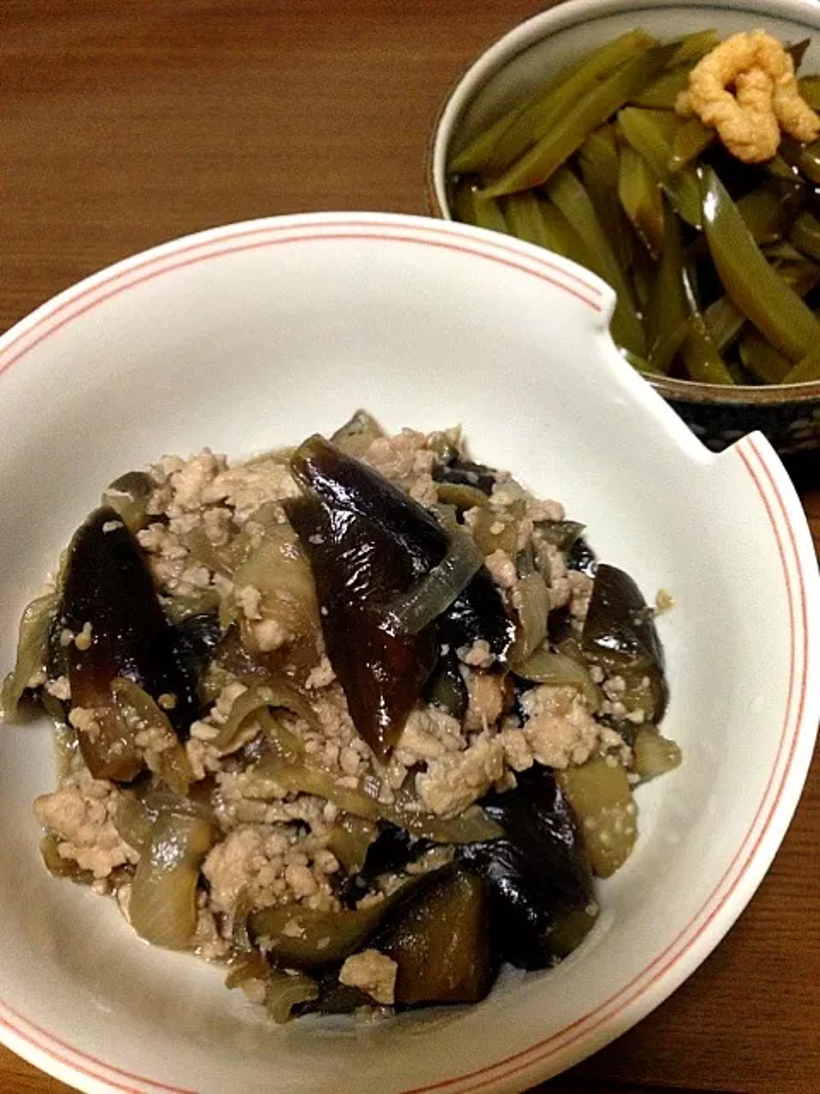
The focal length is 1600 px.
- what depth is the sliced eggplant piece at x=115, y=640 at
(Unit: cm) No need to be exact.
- 33 cm
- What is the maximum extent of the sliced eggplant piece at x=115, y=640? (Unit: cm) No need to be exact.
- 6 cm
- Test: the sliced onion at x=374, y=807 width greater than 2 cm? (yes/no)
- No
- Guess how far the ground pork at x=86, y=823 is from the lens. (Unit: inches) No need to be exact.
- 13 in
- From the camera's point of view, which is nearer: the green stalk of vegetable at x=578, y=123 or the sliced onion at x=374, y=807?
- The sliced onion
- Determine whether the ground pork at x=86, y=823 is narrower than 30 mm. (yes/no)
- Yes
